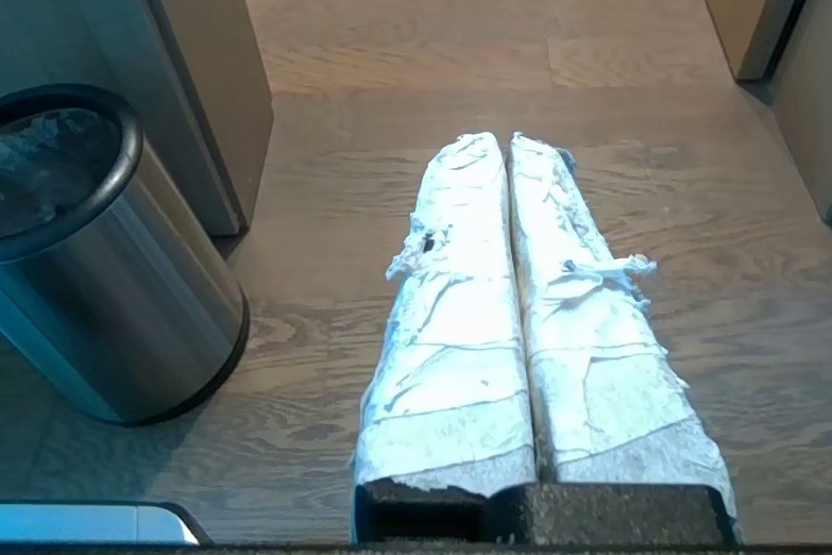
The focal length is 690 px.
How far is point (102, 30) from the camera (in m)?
0.693
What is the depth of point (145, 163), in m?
0.622
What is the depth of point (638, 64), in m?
1.175
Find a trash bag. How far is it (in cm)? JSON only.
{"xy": [20, 169], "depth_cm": 69.0}
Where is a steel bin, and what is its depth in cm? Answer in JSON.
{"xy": [90, 313], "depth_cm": 63.0}
